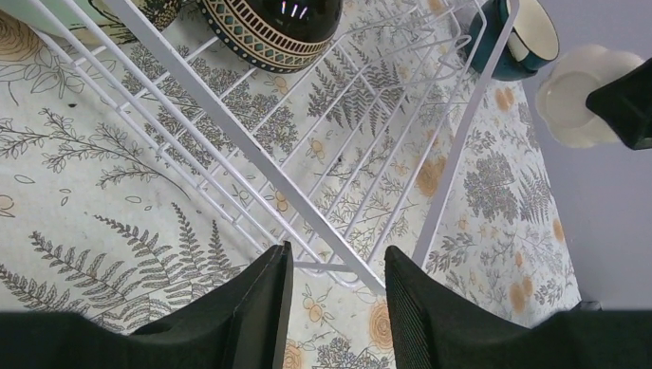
Say which is nearer to the lens: the spot at (57, 281) or the dark bowl located at (270, 8). Answer in JSON.
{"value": "spot at (57, 281)"}
Estimate the camera's range to the spot at (138, 171). Answer in mm. A rough figure will do. Answer in JSON.
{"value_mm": 245}
Determine whether the spot at (175, 193) or the spot at (506, 276) is closer to the camera. Answer in JSON.
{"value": "spot at (175, 193)"}
